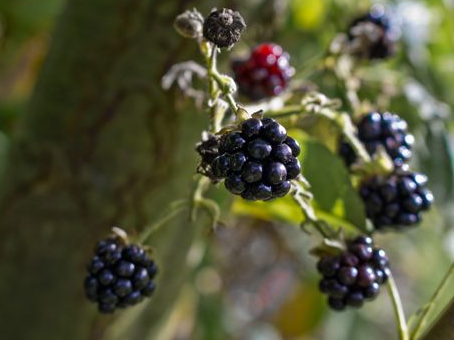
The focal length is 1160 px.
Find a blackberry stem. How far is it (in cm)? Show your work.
Location: (308, 209)
Opposite edges: (292, 181), (327, 238)
Apparent span = sqrt((327 - 292)^2 + (238 - 181)^2) = 67 px
Physical span ≈ 1.6 cm
Distance = focal length * physical span / apparent span = 1160 * 1.6 / 67 = 27.7 cm
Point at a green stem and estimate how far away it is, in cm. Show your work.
Location: (335, 120)
Opposite edges: (284, 107), (371, 158)
Apparent span = sqrt((371 - 284)^2 + (158 - 107)^2) = 101 px
Physical span ≈ 2.7 cm
Distance = focal length * physical span / apparent span = 1160 * 2.7 / 101 = 31.0 cm
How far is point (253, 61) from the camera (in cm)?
33.6
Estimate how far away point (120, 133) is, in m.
0.361
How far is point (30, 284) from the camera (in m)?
0.365
